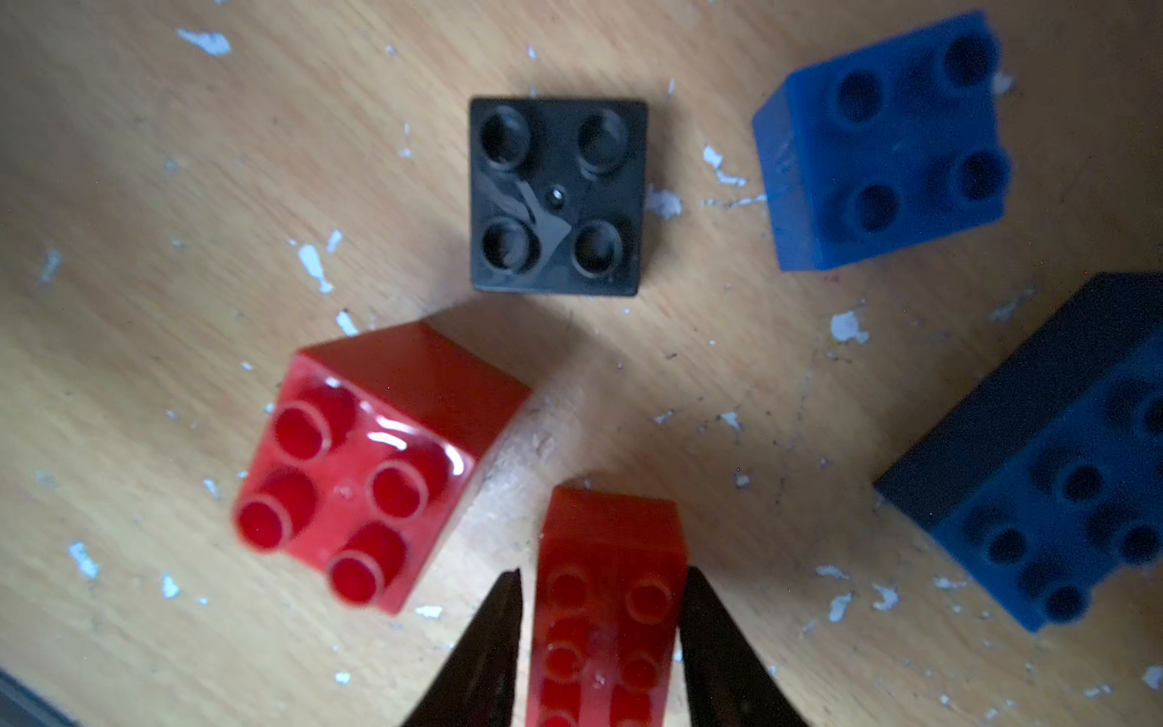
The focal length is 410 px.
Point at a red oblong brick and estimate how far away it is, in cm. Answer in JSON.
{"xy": [607, 547], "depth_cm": 8.1}
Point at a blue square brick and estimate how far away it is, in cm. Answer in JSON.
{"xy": [880, 139], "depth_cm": 6.8}
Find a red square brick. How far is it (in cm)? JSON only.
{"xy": [371, 478], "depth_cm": 5.8}
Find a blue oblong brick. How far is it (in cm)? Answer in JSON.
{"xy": [1057, 492], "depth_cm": 7.3}
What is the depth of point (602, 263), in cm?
7.2
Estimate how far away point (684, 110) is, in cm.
8.4
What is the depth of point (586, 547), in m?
0.081
